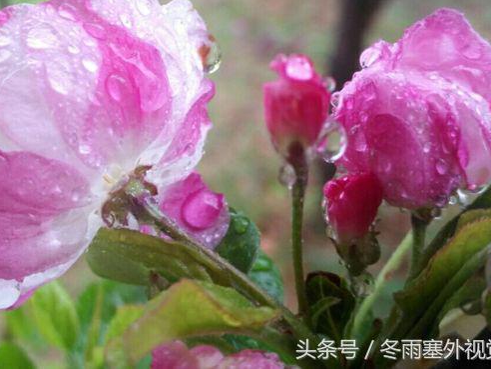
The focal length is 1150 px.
Q: If you stretched a string from the flower stem at [213, 258] straight to the flower petal at [5, 214], how long would it be?
A: 23 millimeters
Q: Give me the depth of the flower stem at [213, 258].
(A) 245 millimeters (B) 124 millimeters
A: B
